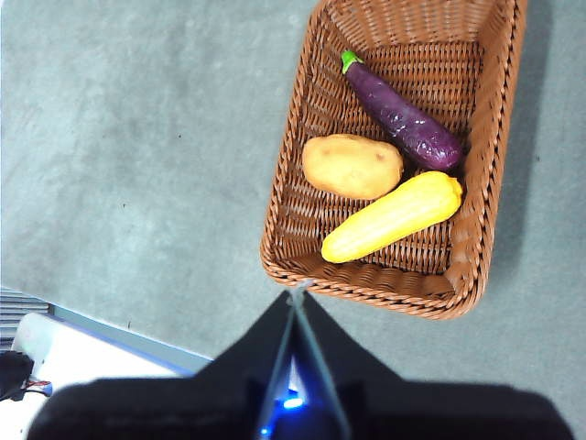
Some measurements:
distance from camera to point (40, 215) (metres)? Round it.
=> Maybe 0.62 m.
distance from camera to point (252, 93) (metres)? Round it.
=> Maybe 0.50 m.
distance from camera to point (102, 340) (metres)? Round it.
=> Maybe 0.53 m.
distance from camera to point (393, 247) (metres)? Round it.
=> Maybe 0.39 m.
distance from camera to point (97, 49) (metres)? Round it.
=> Maybe 0.64 m.
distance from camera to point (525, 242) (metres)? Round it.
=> Maybe 0.35 m.
